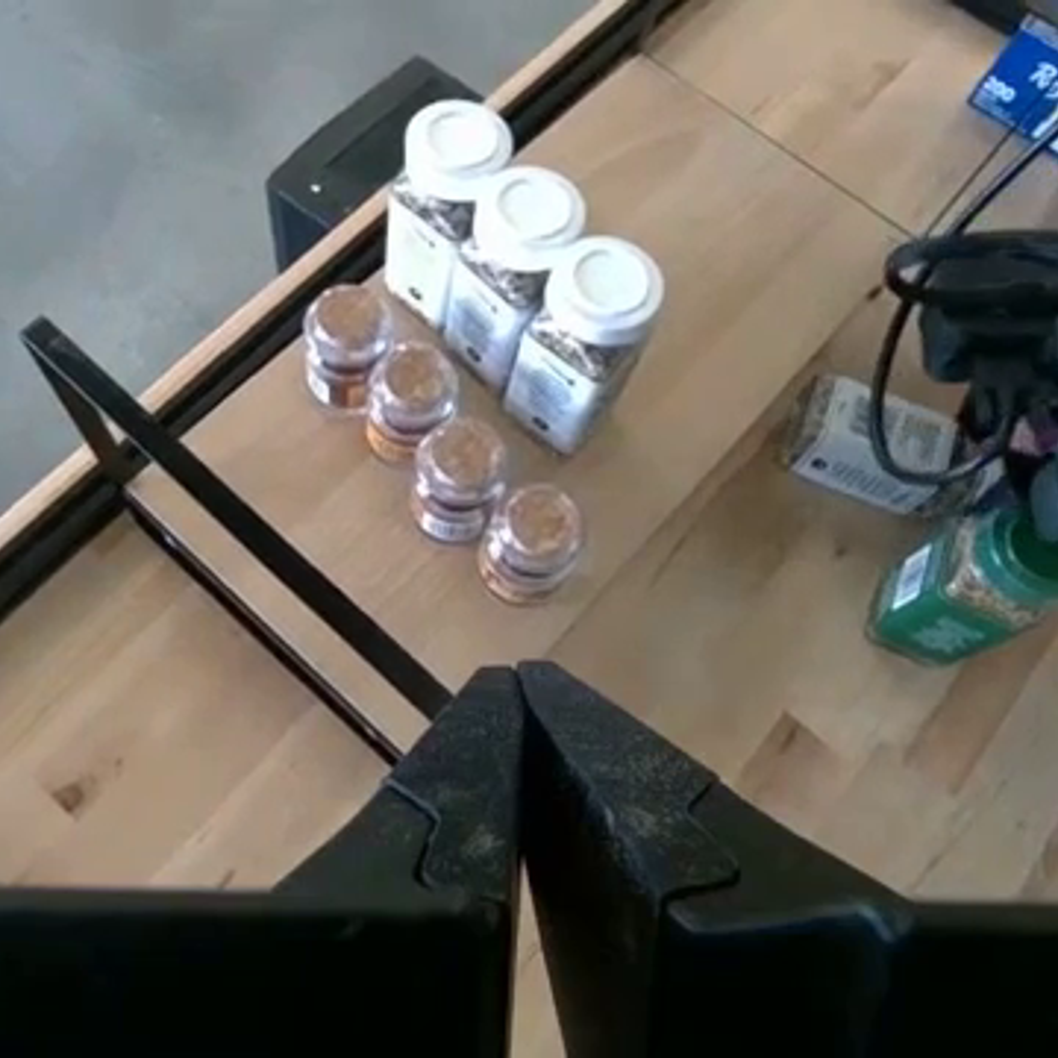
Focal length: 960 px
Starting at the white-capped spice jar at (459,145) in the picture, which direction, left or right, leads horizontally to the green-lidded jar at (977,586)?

right

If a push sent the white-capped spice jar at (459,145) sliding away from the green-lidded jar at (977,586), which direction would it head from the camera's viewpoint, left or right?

left

